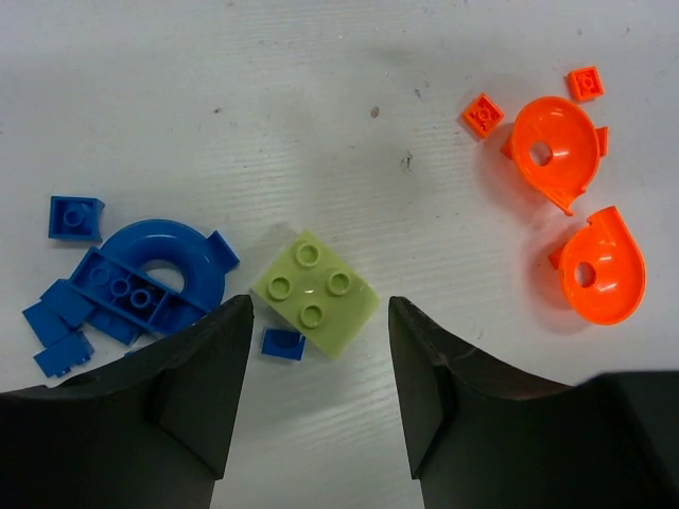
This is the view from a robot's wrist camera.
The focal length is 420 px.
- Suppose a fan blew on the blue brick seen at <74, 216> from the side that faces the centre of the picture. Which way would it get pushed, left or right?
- Left
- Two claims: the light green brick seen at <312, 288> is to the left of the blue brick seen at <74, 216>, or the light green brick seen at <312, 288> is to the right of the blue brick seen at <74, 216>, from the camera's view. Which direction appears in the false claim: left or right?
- Left
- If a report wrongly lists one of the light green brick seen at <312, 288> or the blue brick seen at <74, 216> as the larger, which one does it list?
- The blue brick
